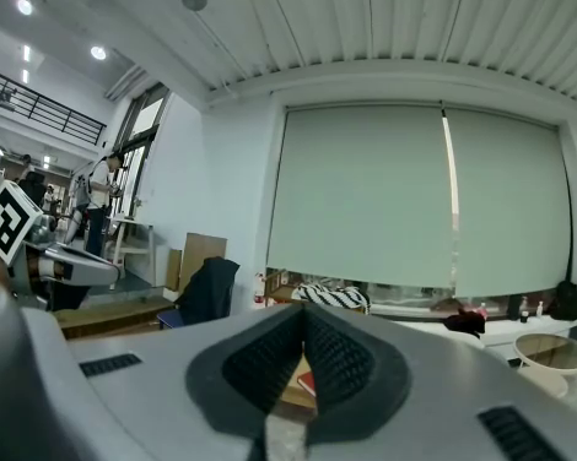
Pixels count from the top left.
the spot at [183, 153] camera distance (meters)	2.3
depth of the spot at [248, 79] (meters)	1.8
the spot at [317, 42] camera range (meters)	1.2
the spot at [318, 119] z distance from camera (meters)	1.8
